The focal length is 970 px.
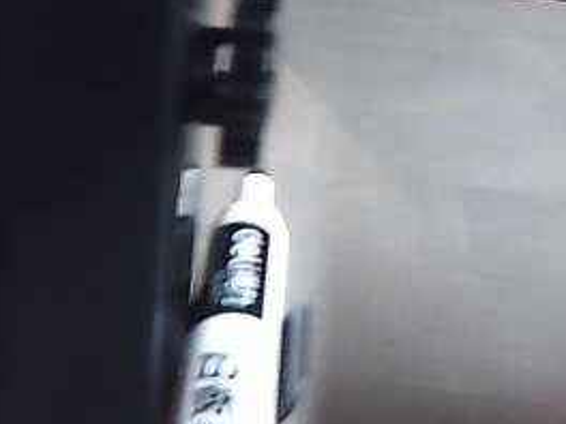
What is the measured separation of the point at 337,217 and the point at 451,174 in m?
0.298

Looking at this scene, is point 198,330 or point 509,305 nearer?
point 198,330

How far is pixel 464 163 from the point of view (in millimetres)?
1996

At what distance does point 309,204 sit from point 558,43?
1111 millimetres

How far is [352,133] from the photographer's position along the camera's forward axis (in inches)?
81.21

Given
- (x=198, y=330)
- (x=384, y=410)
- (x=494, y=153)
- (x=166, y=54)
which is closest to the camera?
(x=166, y=54)

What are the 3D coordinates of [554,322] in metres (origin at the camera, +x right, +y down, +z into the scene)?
(0.442, 0.179, 1.591)

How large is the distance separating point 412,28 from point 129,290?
251.6cm

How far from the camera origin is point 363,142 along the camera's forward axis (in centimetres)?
203.1

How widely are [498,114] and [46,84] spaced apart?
2141mm

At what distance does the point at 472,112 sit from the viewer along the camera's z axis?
7.178ft

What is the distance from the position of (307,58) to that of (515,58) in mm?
547

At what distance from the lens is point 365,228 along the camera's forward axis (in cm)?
177.1

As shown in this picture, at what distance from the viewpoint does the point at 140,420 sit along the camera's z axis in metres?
0.148

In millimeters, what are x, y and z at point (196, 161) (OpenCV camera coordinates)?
(-12, -7, 135)

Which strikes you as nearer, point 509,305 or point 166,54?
point 166,54

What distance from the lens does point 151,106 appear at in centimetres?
12.0

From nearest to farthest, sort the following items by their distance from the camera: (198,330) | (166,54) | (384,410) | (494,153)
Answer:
(166,54)
(198,330)
(384,410)
(494,153)

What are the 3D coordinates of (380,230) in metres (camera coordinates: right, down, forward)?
(0.177, 0.033, 1.768)

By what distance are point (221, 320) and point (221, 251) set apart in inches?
0.62

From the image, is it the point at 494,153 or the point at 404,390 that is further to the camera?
the point at 494,153

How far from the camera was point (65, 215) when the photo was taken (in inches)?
5.15

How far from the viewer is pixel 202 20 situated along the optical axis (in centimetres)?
12.2
